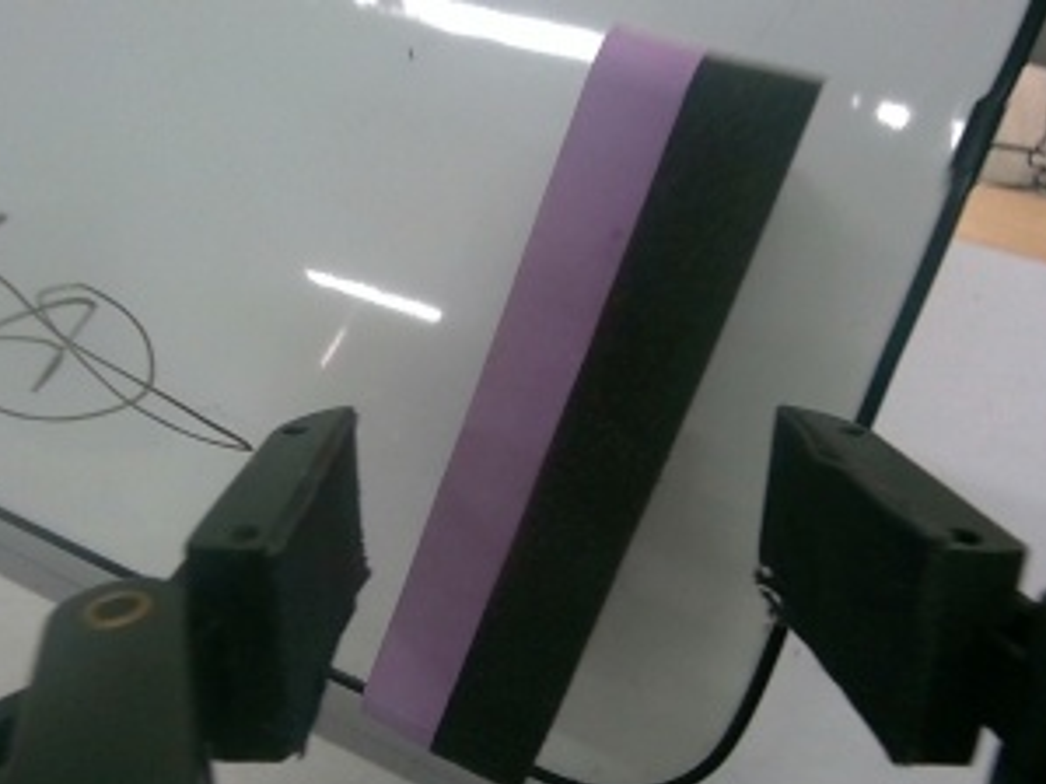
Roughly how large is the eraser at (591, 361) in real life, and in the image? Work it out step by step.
True size ≈ 12.1 cm
Edge pixels: (434, 749), (714, 58)
Apparent size = √((714 − 434)² + (749 − 58)²) = 746 px
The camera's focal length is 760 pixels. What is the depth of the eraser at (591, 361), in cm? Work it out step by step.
Distance = focal length × true size / apparent size = 760 × 12.1 / 746 = 12.3 cm
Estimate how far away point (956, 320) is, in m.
0.30
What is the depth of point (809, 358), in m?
0.14
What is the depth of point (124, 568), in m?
0.19
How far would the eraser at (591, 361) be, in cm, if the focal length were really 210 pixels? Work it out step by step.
Distance = focal length × true size / apparent size = 210 × 12.1 / 746 = 3.4 cm
